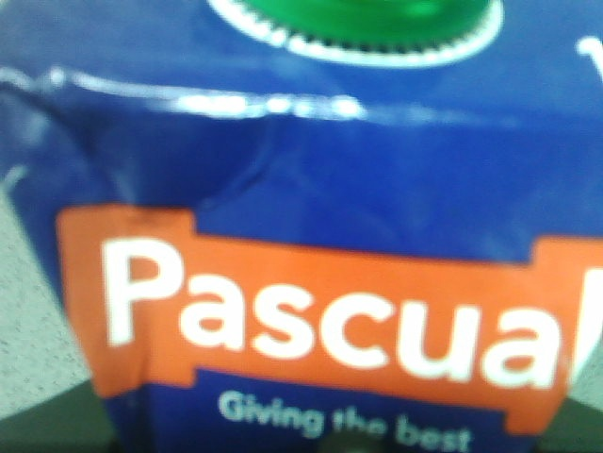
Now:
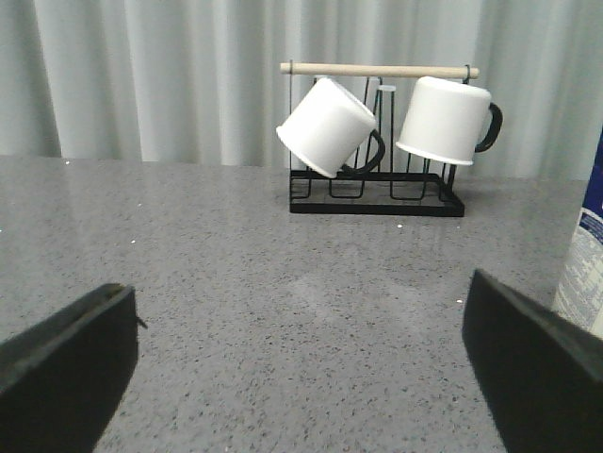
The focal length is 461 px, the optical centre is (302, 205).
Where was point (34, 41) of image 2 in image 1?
out of view
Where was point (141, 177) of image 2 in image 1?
out of view
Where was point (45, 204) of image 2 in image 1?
out of view
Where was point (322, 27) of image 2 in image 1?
out of view
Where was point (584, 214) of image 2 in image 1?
out of view
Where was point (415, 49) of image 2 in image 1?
out of view
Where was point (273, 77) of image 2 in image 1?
out of view
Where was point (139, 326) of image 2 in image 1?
out of view
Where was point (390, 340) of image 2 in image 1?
out of view
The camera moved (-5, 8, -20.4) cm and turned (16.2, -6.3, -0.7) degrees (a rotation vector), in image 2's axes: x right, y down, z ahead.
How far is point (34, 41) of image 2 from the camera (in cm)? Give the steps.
In image 1: out of view, so can't triangulate
Depth by eye ≈ 71.3 cm
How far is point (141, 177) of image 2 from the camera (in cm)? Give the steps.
In image 1: out of view, so can't triangulate
Depth by eye ≈ 69.8 cm
